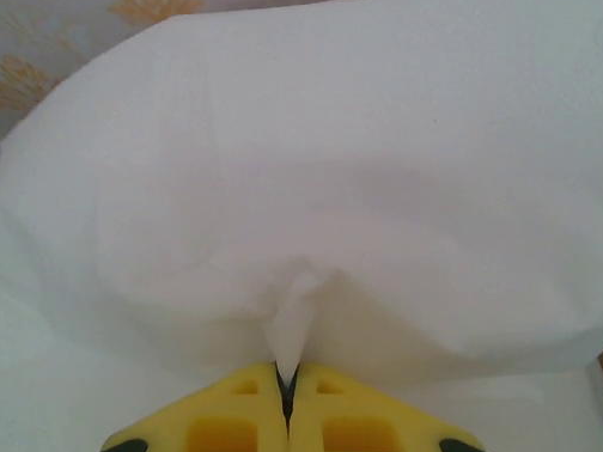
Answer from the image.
- the white napkin @ (297, 168) distance to camera: 11.4 centimetres
- point (73, 319) observed depth: 12.5 centimetres
- point (553, 126) distance from lens: 11.0 centimetres
- point (367, 417) camera range: 7.1 centimetres
- camera range to point (52, 42): 18.0 centimetres
- camera depth of point (347, 300): 10.7 centimetres
- Euclidean distance the white napkin @ (297, 168) to point (426, 97): 3.5 centimetres
